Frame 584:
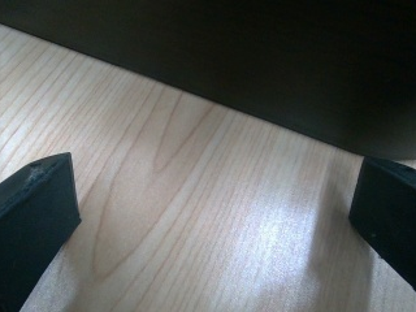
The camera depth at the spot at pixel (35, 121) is 4.1 inches.
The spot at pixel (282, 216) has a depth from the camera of 3.8 inches.
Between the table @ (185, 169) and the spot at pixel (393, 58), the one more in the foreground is the spot at pixel (393, 58).
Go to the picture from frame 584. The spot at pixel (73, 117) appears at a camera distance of 4.2 inches.
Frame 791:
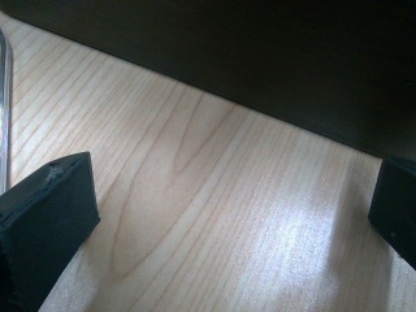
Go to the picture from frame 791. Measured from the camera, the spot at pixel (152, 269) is 3.4 inches away.
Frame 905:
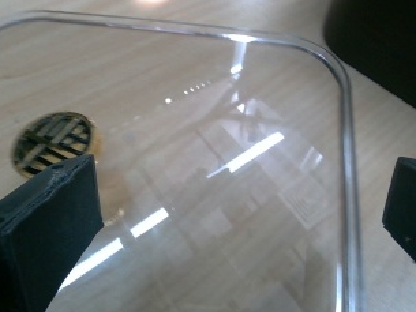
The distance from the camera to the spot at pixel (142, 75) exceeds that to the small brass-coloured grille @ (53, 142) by 2.6 inches.
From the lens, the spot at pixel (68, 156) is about 4.5 inches away.
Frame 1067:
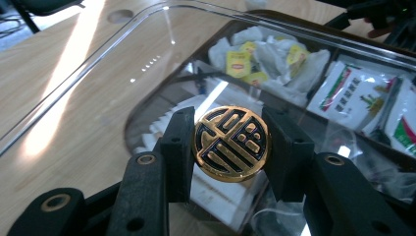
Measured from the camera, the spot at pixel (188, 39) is 13.8 inches away.
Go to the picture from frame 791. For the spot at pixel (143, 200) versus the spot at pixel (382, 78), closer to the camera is the spot at pixel (382, 78).
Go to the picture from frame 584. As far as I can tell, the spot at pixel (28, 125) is 4.1 inches from the camera.
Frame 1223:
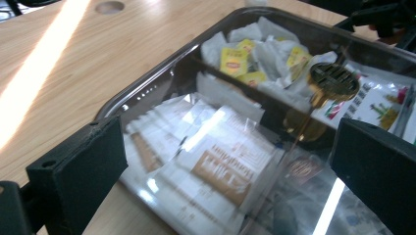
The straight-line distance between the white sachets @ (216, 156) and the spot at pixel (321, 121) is 3.4 inches.
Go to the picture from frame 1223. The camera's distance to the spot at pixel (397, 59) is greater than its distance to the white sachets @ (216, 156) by 1.9 inches.
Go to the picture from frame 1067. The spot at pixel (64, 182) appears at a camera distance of 8.6 inches.
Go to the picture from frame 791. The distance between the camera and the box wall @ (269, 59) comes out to 3.4 inches.
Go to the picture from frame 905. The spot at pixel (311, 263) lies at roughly 4.7 inches from the camera.
